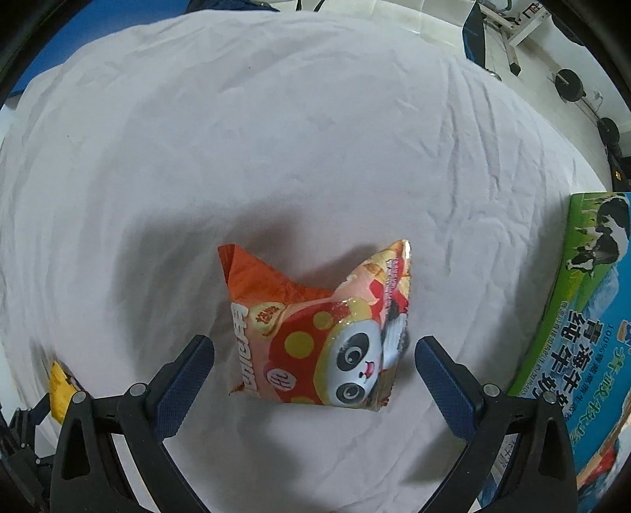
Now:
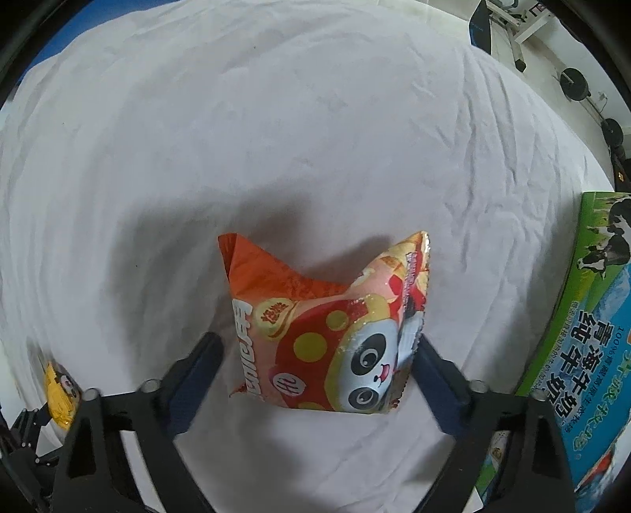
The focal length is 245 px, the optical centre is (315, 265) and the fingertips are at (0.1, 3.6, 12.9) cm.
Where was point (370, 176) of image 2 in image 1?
[357, 189]
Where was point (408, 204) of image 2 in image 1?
[392, 214]
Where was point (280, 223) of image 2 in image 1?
[275, 234]
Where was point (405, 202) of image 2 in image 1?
[389, 212]
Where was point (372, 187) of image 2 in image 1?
[359, 199]
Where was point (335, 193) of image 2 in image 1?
[325, 205]
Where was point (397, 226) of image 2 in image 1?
[382, 235]
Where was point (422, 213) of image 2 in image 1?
[406, 222]
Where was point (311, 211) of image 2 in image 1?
[302, 222]
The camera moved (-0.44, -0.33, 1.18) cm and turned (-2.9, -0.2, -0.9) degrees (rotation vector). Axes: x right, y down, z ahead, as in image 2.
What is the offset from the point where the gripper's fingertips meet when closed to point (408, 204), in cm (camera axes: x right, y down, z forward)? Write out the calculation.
In image 1: (392, 214)
Lens distortion: too large to triangulate
Estimated depth ~ 13.6 cm
Right of the camera ~ 5.6 cm
Down from the camera ~ -3.6 cm
From the fingertips = (right, down, depth) - fingertips = (5.6, -3.6, 13.6) - (0.1, 3.6, 12.9) = (5.5, -7.2, 0.7) cm
Is that point where the fingertips would close? no
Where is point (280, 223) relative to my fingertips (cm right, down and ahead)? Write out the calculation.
In image 1: (275, 234)
Lens distortion: small
With the camera's turn undone = (275, 234) rotated by (2.9, 0.2, 0.9) degrees = (276, 221)
Shift in x = 276 - 280 = -4 px, too small to triangulate
Estimated depth ~ 13.6 cm
Right of the camera = (x - centre x) * depth / focal length = (280 - 315) * 13.6 / 245 = -1.9 cm
Down from the camera = (y - centre y) * depth / focal length = (223 - 265) * 13.6 / 245 = -2.3 cm
From the fingertips = (right, down, depth) - fingertips = (-1.9, -2.3, 13.6) - (0.1, 3.6, 12.9) = (-2.0, -5.9, 0.7) cm
Is that point where the fingertips would close? no
